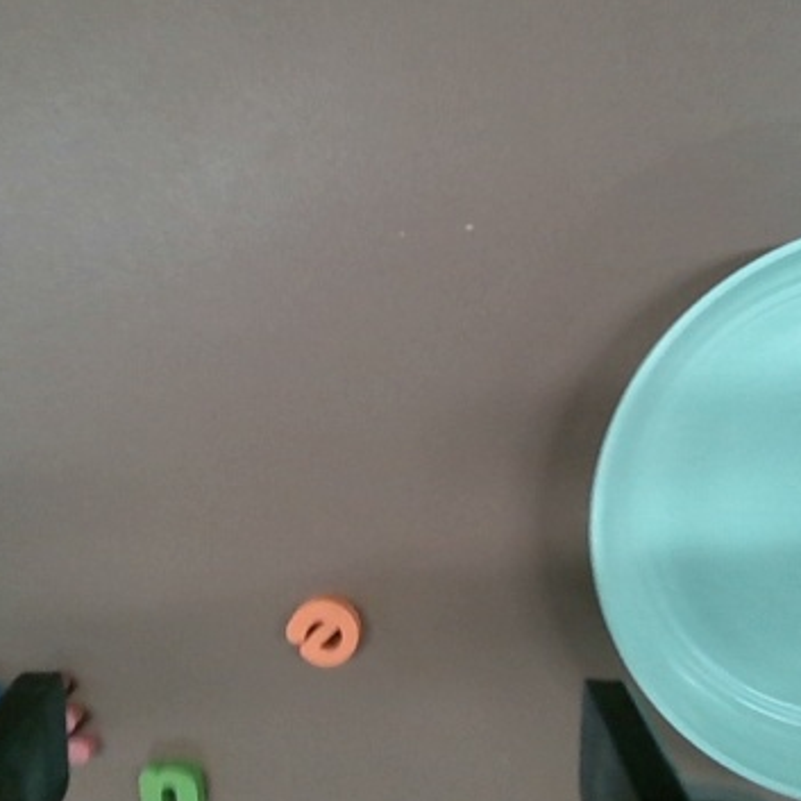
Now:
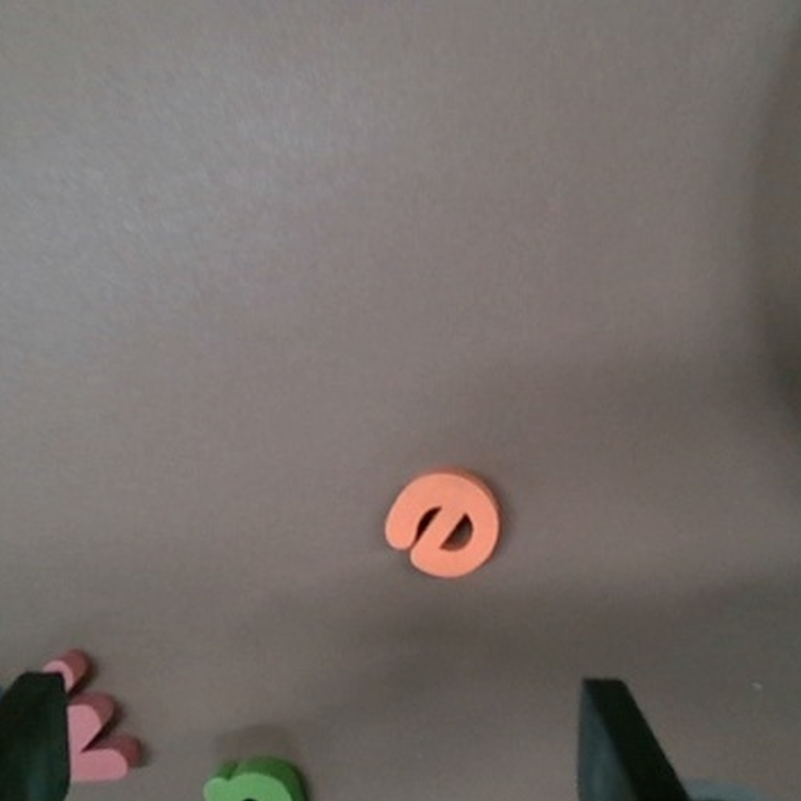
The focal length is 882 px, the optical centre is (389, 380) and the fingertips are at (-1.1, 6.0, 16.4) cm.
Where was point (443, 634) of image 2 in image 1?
[313, 701]
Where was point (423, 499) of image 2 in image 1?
[313, 615]
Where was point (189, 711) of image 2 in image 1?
[136, 722]
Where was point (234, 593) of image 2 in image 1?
[179, 650]
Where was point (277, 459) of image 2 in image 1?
[221, 569]
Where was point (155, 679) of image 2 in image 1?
[115, 697]
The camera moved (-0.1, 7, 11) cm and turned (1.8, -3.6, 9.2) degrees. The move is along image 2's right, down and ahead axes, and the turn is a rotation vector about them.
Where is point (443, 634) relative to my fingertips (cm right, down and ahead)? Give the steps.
Match in image 1: (313, 701)
Lens distortion: small
With the camera's turn undone = (313, 701) rotated by (-1.8, 3.6, -9.2) degrees = (423, 736)
Parallax in y = 736 - 634 = 102 px
Pixels from centre = 736 - 380 = 356 px
Depth = (focal length × move down - pixels from centre × move ahead) / parallax = (882 × 7 - 356 × 11) / 102 = (6174 - 3916) / 102 = 2258 / 102 = 22.1 cm
Right of the camera = (x - centre x) × depth / focal length = (443 - 389) × 22.1 / 882 = 1.4 cm
Down from the camera = (y - centre y) × depth / focal length = (634 - 380) × 22.1 / 882 = 6.4 cm
Offset = (right, down, depth) - fingertips = (1.4, 6.4, 22.1) - (-1.1, 6.0, 16.4) = (2.5, 0.4, 5.7) cm
If I closed now, would that point be between the fingertips? no
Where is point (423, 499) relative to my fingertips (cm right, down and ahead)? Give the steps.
Match in image 1: (313, 615)
Lens distortion: small
With the camera's turn undone = (313, 615) rotated by (-1.8, 3.6, -9.2) degrees = (409, 649)
Parallax in y = 649 - 499 = 150 px
Pixels from centre = 649 - 380 = 269 px
Depth = (focal length × move down - pixels from centre × move ahead) / parallax = (882 × 7 - 269 × 11) / 150 = (6174 - 2959) / 150 = 3215 / 150 = 21.4 cm
Right of the camera = (x - centre x) × depth / focal length = (423 - 389) × 21.4 / 882 = 0.8 cm
Down from the camera = (y - centre y) × depth / focal length = (499 - 380) × 21.4 / 882 = 2.9 cm
Offset = (right, down, depth) - fingertips = (0.8, 2.9, 21.4) - (-1.1, 6.0, 16.4) = (1.9, -3.1, 5.0) cm
If I closed now, would that point be between the fingertips? no
